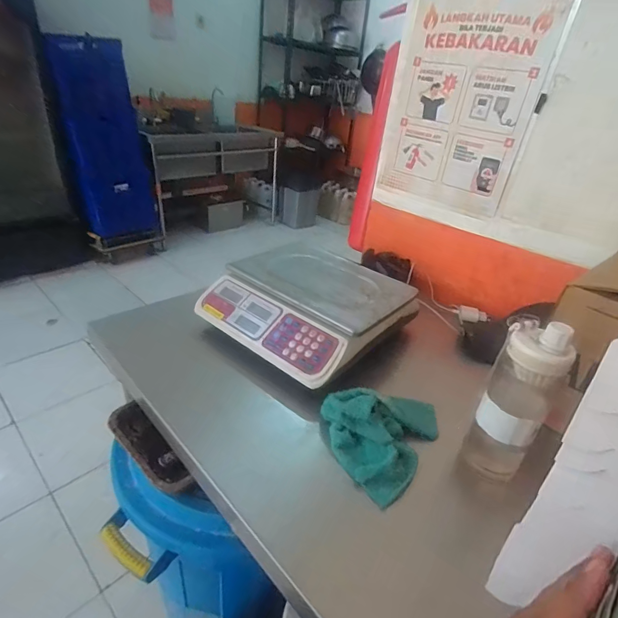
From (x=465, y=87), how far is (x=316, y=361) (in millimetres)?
644

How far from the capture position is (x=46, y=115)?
6.890 feet

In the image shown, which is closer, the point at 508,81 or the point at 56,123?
the point at 508,81

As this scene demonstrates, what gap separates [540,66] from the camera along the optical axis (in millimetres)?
705

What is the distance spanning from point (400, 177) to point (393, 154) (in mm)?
57

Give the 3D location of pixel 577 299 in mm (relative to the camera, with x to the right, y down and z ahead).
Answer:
(381, -13, 555)

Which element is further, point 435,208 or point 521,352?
point 435,208

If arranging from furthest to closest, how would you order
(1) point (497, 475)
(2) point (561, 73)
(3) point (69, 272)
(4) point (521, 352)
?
1. (3) point (69, 272)
2. (2) point (561, 73)
3. (1) point (497, 475)
4. (4) point (521, 352)

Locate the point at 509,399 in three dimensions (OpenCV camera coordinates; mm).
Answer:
(243, 109, 472)

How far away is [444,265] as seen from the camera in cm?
95.3

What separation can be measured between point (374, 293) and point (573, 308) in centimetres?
32.2

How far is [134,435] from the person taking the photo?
0.647m

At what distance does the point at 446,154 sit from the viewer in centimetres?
86.9

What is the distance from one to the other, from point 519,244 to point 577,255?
0.106 m

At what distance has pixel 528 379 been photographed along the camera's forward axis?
1.494ft

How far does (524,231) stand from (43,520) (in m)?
1.564

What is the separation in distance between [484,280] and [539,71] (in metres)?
0.421

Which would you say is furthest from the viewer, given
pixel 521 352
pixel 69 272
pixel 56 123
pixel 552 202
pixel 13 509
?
pixel 69 272

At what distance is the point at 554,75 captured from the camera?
27.43 inches

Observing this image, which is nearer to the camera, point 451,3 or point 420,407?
point 420,407

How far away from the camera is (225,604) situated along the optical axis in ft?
2.317

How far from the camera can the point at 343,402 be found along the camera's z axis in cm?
58.6

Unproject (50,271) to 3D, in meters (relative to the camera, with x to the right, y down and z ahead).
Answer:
(-1.615, -0.232, 2.447)
